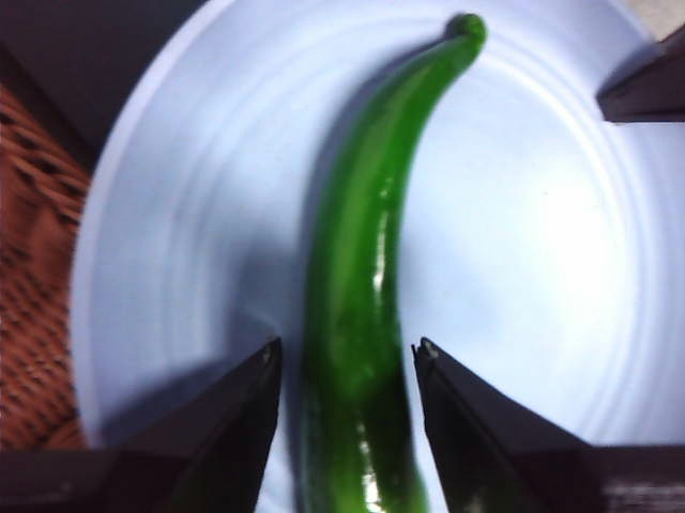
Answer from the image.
- Not the pixel distance, the real one: how far is the point at column 209, row 271 from the point at column 351, row 141, in centimetres? Number only.
= 5.7
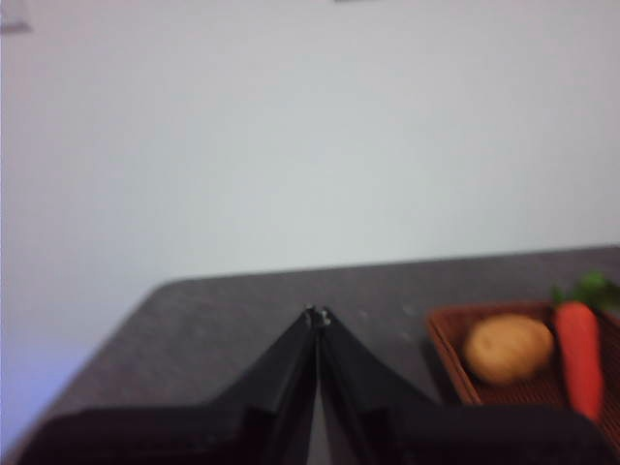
- Not the pixel distance, the real one: how far is the point at column 40, row 131 from the point at column 125, row 132, in centimetres? Number only.
= 14.0
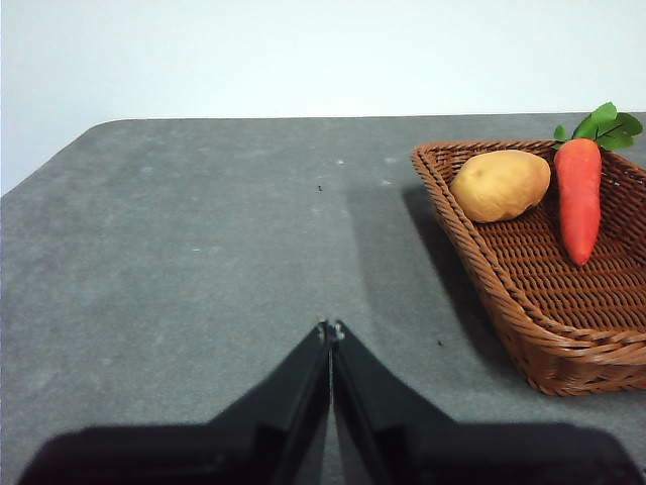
- Not the pixel distance, the real one: how far is the point at column 503, row 127 from the point at column 349, row 158, in centimetres? Number only.
= 26.8
